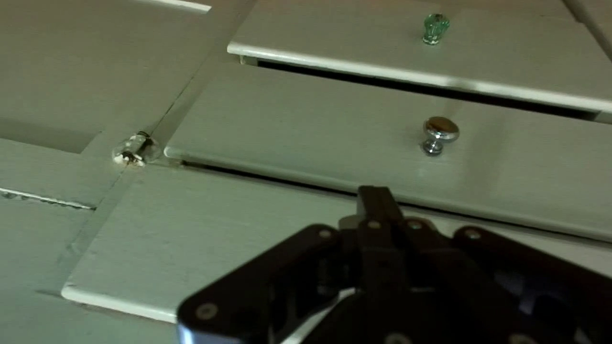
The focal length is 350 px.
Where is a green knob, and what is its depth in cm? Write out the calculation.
Pixel: (435, 28)
Endpoints: (423, 22), (443, 35)
Size in pixels = sqrt((443 - 423)**2 + (35 - 22)**2) = 24 px
Physical size ~ 2.7 cm
Distance from the camera = focal length * physical size / size in pixels = 350 * 2.7 / 24 = 39.4 cm
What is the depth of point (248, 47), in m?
0.382
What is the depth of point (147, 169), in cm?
28.0
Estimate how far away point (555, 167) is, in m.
0.306
